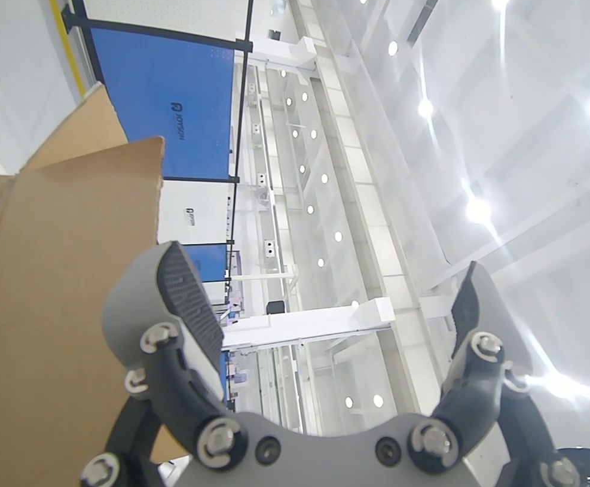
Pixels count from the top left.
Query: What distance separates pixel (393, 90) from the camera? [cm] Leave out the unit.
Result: 648.7
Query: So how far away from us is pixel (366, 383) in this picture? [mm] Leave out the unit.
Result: 6847
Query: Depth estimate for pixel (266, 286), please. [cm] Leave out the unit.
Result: 772.6
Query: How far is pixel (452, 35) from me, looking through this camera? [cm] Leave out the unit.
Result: 491.8
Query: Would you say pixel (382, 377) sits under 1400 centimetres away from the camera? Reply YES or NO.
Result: YES.
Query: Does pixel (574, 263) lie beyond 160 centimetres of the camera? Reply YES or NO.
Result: YES.
